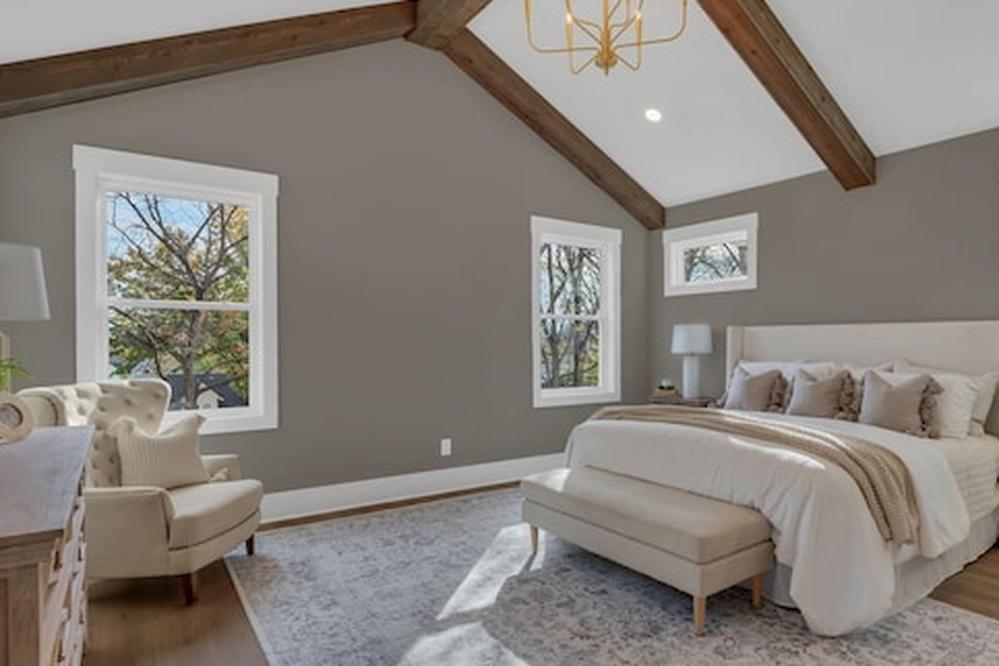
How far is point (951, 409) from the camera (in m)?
3.60
